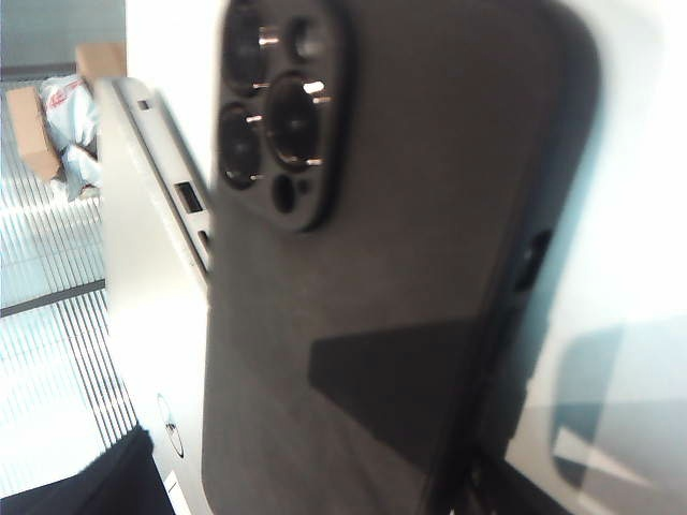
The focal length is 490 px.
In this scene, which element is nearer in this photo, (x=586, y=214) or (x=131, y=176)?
(x=586, y=214)

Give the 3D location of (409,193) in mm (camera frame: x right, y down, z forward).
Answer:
(9, -9, 73)

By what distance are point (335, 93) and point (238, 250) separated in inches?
2.04

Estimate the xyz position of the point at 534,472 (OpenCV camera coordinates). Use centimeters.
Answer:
(3.2, 3.8, 8.7)

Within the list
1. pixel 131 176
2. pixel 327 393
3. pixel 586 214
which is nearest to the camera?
pixel 586 214

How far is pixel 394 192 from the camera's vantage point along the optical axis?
0.245ft

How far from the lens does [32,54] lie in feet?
6.678

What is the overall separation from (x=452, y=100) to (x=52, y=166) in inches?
61.92

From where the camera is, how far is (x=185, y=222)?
0.176m

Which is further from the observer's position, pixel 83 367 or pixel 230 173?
pixel 83 367

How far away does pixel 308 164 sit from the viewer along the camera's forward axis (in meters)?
0.084

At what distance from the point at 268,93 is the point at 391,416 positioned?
0.062 m

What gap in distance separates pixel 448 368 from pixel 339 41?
5.2 cm

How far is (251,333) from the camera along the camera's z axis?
11.9 centimetres

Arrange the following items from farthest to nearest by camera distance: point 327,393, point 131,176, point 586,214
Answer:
point 131,176 > point 327,393 > point 586,214

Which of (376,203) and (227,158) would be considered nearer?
(376,203)

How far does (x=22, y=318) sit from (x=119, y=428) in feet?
1.923

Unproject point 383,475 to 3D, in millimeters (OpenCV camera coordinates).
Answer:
(6, 41, 90)

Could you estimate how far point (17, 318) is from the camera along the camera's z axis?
189.4cm

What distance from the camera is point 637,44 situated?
5.5cm

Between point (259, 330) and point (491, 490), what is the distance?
6.1 cm

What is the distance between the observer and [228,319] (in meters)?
0.128

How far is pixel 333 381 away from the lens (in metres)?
0.096
